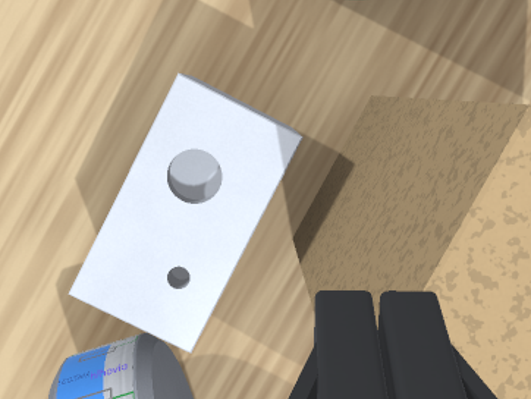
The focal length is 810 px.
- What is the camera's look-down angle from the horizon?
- 82°
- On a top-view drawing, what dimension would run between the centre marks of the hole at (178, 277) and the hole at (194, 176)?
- 0.03m
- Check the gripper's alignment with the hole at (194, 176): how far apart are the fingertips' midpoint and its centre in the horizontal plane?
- 0.03m
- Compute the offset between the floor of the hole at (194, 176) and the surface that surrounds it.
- 0.01m
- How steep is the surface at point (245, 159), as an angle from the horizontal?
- 0°
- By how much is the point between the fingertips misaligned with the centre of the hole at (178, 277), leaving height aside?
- 0.05m
